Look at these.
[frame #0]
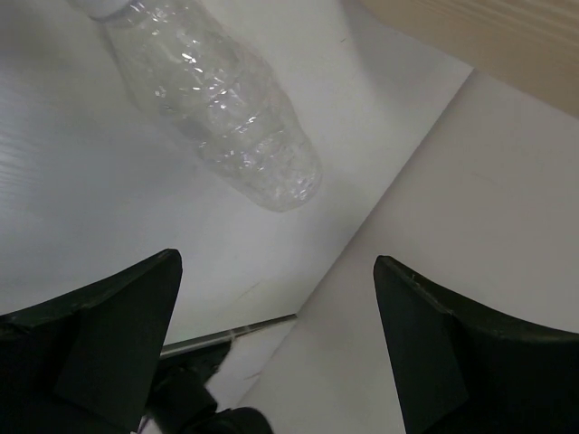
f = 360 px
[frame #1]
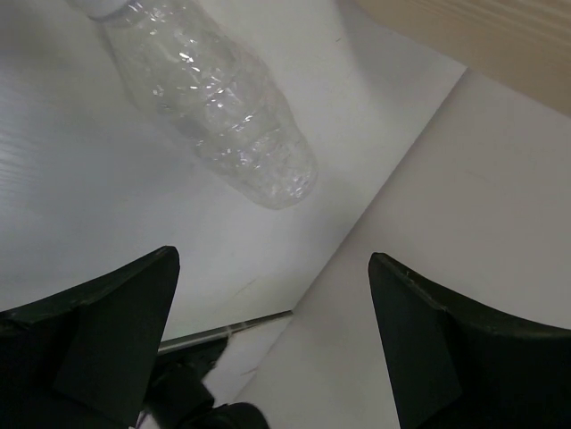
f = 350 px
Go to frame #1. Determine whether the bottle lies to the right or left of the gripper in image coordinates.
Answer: left
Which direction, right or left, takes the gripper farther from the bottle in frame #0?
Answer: right
